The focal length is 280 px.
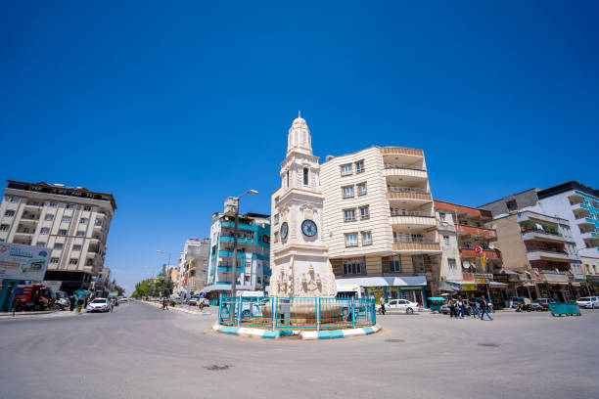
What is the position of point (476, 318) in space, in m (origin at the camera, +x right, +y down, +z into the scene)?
(14.65, 9.86, 23.31)

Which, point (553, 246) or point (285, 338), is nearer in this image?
point (285, 338)

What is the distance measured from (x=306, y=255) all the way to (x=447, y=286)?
83.3 feet

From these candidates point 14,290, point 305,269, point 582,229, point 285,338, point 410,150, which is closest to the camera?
point 285,338

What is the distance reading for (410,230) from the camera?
36.4 m

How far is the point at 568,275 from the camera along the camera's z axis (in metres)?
43.4

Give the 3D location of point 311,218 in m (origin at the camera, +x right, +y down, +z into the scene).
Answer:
(0.74, 1.16, 17.06)

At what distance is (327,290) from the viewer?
1568 cm

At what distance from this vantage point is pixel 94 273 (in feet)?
194

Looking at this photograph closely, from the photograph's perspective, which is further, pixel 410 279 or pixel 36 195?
pixel 36 195

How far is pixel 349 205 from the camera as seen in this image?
1490 inches

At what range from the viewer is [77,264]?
55.0m

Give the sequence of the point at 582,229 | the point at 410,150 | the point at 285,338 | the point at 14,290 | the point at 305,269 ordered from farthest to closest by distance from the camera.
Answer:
the point at 582,229 → the point at 410,150 → the point at 14,290 → the point at 305,269 → the point at 285,338

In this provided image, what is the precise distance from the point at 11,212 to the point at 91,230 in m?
13.5

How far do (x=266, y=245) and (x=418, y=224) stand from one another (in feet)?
115

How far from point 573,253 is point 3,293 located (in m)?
75.8

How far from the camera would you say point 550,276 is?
4097cm

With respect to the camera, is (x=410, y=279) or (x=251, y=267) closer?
(x=410, y=279)

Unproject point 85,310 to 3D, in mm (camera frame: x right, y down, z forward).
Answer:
(-24600, 12779, 32344)

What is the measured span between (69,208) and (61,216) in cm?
211

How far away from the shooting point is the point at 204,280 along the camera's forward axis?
7475 cm

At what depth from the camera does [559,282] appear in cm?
4156

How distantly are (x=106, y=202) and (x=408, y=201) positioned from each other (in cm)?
6146
